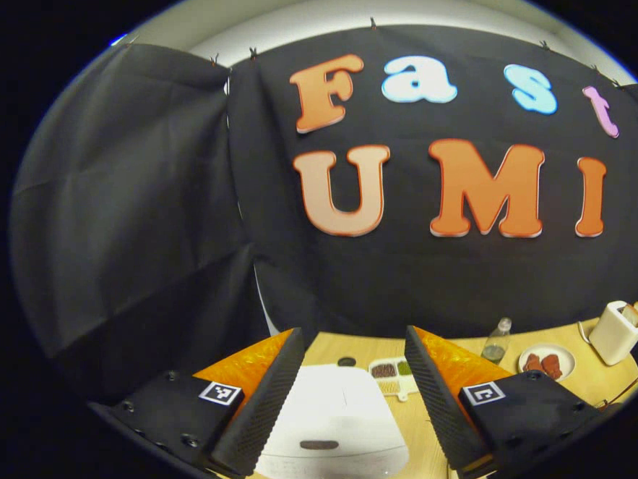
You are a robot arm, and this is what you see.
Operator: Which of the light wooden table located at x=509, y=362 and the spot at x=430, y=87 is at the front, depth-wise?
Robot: the light wooden table located at x=509, y=362
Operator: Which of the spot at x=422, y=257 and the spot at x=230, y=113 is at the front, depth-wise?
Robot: the spot at x=422, y=257
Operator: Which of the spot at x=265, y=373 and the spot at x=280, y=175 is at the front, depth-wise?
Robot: the spot at x=265, y=373
